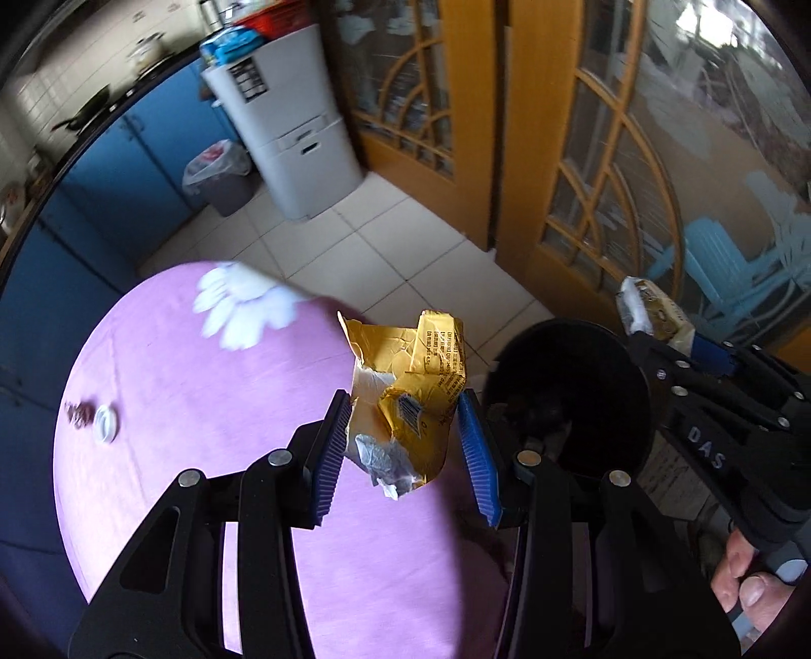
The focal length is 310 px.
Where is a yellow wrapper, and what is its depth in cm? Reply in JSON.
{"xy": [409, 378], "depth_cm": 11.5}
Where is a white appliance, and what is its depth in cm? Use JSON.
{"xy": [274, 92], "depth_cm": 65.7}
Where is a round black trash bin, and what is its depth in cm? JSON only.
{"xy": [564, 376], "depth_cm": 40.7}
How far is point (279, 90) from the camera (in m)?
0.66
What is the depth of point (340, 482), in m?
0.16
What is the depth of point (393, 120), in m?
0.81
